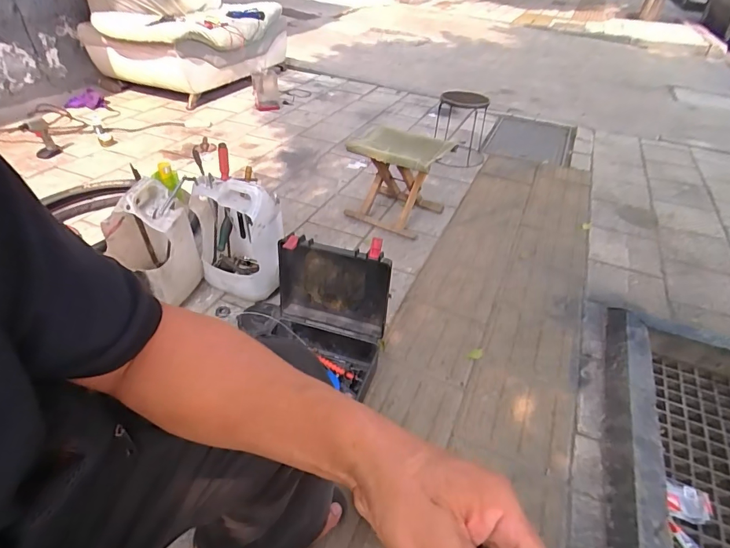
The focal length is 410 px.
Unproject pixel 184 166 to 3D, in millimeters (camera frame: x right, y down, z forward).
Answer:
(-820, -490, 1884)

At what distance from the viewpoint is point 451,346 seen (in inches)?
43.68

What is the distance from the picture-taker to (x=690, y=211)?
1.652 metres

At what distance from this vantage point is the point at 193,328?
0.345m

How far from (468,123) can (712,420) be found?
1841 millimetres

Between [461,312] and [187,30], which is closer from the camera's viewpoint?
[461,312]

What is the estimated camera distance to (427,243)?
1481 millimetres

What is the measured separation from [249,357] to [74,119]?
250.5cm

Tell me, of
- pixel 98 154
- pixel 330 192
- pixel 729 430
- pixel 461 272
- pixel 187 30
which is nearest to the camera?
pixel 729 430

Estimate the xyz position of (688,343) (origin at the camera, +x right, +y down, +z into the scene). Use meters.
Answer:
(0.870, 0.188, 1.111)

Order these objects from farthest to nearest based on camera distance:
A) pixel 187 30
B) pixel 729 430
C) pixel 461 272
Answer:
1. pixel 187 30
2. pixel 461 272
3. pixel 729 430

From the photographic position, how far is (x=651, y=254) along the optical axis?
1.448m

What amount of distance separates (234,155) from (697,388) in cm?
197.5

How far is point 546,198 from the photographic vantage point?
1760 millimetres

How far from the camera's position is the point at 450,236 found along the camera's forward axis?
59.42 inches

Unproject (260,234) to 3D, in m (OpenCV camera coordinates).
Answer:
(-0.279, -0.105, 1.106)

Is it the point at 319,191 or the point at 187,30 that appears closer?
the point at 319,191

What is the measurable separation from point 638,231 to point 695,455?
2.932 feet

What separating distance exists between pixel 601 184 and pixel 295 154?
1.425 metres

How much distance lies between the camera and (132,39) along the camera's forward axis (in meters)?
2.284

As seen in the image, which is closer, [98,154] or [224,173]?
[224,173]

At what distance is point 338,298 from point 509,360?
1.585ft

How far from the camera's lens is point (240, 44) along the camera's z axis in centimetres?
241.6
